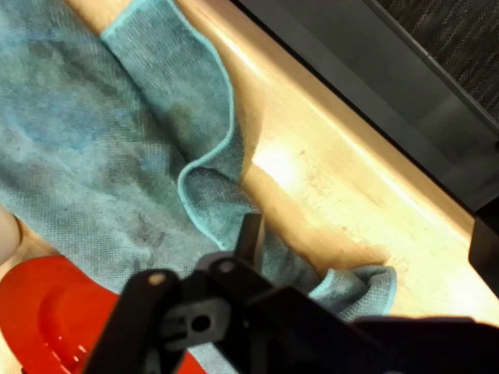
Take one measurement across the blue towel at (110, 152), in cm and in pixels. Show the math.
Real span ~ 17.7 cm
Edge pixels: (110, 26), (110, 289)
Span in pixels = 289 - 26 = 263 px
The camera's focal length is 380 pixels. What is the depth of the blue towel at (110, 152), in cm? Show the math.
Depth = focal length * real span / span in pixels = 380 * 17.7 / 263 = 25.6 cm
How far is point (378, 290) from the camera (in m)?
0.220
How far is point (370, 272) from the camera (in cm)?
24.0
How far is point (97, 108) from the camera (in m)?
0.225
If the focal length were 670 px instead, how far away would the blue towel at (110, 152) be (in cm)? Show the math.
Depth = focal length * real span / span in pixels = 670 * 17.7 / 263 = 45.1 cm
